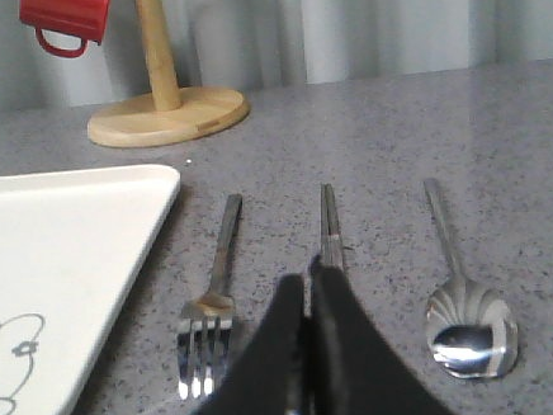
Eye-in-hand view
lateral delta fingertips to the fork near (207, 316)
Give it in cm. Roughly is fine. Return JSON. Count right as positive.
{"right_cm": -4}

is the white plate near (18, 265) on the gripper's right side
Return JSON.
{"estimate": false}

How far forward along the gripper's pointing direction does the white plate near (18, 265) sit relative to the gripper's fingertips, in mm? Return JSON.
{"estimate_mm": 212}

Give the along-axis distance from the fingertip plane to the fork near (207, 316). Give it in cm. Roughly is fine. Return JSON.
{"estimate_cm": 13}

